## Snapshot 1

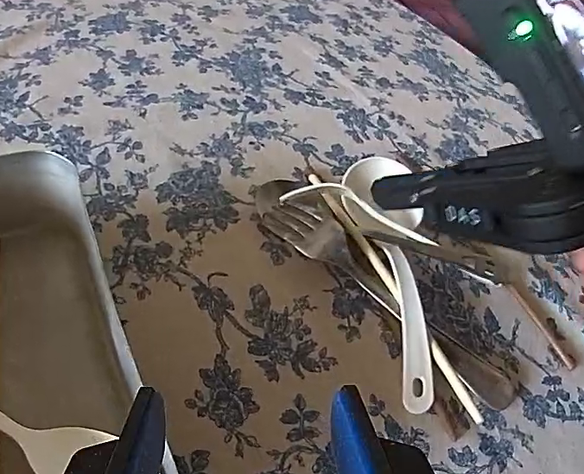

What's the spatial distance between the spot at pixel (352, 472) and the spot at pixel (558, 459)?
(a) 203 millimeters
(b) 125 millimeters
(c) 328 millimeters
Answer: (a) 203 millimeters
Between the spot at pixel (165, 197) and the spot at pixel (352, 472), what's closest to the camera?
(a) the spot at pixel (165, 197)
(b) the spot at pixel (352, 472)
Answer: (b) the spot at pixel (352, 472)
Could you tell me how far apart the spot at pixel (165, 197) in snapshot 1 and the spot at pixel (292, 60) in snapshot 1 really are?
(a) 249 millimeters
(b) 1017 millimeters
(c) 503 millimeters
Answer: (a) 249 millimeters
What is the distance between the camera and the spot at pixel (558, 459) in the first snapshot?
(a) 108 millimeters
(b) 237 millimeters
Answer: (b) 237 millimeters
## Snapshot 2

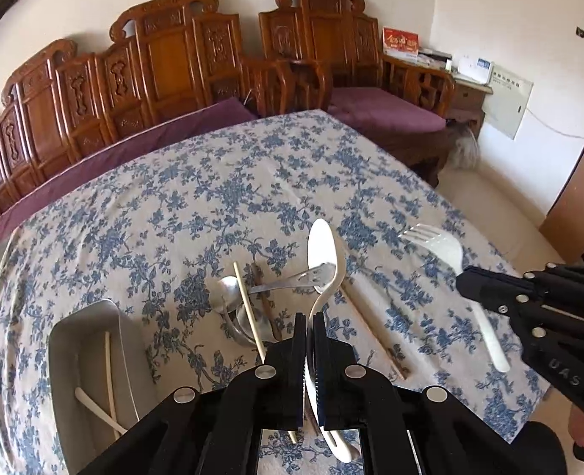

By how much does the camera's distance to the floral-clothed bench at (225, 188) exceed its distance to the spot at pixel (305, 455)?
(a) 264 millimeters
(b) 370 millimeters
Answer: (a) 264 millimeters
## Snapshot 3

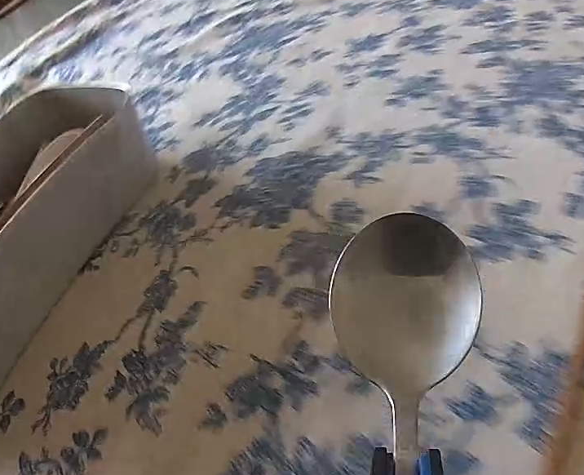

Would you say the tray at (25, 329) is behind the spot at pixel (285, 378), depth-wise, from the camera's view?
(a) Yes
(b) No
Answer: (a) Yes
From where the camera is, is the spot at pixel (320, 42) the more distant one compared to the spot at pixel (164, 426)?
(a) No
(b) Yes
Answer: (b) Yes
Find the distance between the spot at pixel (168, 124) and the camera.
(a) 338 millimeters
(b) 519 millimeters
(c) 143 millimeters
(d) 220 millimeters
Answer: (a) 338 millimeters
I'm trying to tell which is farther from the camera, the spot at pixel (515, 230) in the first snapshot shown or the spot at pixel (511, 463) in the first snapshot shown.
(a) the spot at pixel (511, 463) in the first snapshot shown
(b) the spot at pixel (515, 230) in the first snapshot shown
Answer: (a) the spot at pixel (511, 463) in the first snapshot shown
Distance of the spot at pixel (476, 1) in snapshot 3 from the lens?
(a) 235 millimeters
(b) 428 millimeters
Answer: (b) 428 millimeters
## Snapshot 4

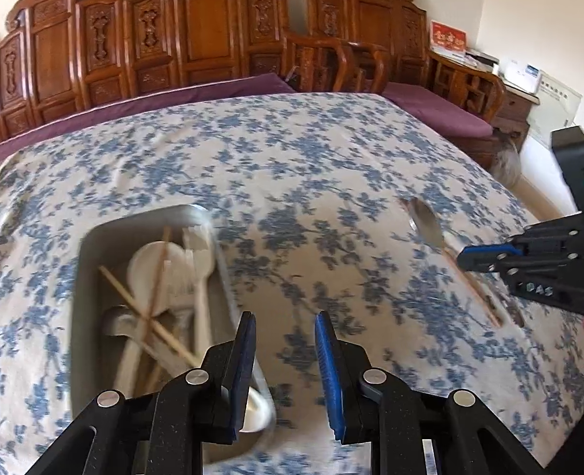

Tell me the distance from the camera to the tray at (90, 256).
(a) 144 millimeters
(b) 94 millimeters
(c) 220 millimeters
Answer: (c) 220 millimeters
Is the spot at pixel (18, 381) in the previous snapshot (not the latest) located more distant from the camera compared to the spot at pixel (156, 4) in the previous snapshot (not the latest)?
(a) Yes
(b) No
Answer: (b) No
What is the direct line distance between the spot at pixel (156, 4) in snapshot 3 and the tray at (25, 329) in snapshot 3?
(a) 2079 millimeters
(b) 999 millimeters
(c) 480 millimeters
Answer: (c) 480 millimeters
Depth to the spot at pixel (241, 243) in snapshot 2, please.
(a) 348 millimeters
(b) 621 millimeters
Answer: (a) 348 millimeters
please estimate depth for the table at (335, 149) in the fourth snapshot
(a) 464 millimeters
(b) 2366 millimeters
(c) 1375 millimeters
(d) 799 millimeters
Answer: (a) 464 millimeters
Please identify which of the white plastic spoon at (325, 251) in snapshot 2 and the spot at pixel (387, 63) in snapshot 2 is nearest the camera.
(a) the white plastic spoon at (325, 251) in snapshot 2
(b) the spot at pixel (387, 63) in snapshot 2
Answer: (a) the white plastic spoon at (325, 251) in snapshot 2
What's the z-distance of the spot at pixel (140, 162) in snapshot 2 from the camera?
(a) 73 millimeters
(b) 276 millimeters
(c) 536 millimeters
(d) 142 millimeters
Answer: (c) 536 millimeters
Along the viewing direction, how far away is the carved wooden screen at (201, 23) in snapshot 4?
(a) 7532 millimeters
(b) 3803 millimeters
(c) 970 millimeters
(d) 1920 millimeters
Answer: (c) 970 millimeters
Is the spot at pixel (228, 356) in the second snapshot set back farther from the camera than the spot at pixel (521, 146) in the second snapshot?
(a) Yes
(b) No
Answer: (b) No
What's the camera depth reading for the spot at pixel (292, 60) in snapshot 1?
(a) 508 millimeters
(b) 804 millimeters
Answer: (a) 508 millimeters
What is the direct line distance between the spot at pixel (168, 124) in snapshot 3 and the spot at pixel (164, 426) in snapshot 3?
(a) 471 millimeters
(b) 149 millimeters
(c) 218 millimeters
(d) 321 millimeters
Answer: (c) 218 millimeters
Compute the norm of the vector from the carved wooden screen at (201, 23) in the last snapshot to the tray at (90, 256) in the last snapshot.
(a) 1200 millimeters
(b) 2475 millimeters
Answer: (a) 1200 millimeters
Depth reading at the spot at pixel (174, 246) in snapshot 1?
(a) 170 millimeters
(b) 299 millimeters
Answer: (b) 299 millimeters
